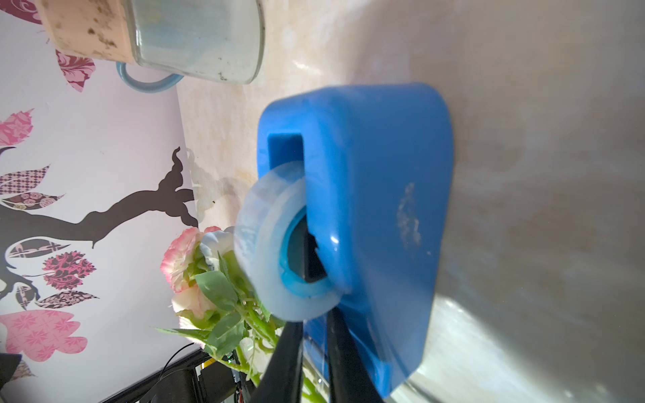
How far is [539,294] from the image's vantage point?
66mm

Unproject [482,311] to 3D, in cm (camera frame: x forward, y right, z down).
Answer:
(8.0, 5.9, 3.9)

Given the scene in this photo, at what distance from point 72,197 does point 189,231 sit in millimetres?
435

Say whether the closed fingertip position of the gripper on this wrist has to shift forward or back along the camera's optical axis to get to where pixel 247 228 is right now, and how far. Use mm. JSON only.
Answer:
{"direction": "back", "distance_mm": 23}

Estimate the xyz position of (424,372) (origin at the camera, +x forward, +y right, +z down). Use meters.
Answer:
(0.104, 0.051, 0.077)

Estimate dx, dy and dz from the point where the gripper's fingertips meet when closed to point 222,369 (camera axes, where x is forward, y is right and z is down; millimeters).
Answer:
(323, -172, 252)

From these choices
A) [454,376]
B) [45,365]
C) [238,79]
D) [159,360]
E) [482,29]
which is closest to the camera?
[482,29]

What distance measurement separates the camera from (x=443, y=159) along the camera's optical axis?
0.074 meters

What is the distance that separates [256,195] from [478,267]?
80mm

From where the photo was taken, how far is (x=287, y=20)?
0.457 ft

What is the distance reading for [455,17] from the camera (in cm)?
7.0

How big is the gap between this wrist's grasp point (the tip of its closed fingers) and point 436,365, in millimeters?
56

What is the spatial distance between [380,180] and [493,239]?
4.5 cm

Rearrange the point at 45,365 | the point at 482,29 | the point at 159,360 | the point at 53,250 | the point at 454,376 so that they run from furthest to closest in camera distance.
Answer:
the point at 159,360 > the point at 45,365 > the point at 53,250 > the point at 454,376 > the point at 482,29

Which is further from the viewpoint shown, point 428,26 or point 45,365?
point 45,365

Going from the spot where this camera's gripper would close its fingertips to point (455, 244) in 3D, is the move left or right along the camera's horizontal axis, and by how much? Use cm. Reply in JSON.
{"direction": "right", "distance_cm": 5.1}

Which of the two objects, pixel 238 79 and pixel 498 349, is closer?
pixel 498 349

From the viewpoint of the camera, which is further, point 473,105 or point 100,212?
point 100,212

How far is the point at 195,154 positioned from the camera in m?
0.454

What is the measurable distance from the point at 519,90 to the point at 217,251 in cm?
25.5

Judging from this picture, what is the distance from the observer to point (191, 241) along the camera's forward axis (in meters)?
0.252

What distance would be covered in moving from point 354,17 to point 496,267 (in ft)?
0.344

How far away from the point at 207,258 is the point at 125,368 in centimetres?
66.9

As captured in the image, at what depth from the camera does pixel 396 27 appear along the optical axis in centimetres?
8.4

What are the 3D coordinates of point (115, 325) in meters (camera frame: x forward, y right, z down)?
(0.583, -0.513, 0.316)

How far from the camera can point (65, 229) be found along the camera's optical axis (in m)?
0.488

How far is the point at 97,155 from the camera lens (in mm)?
490
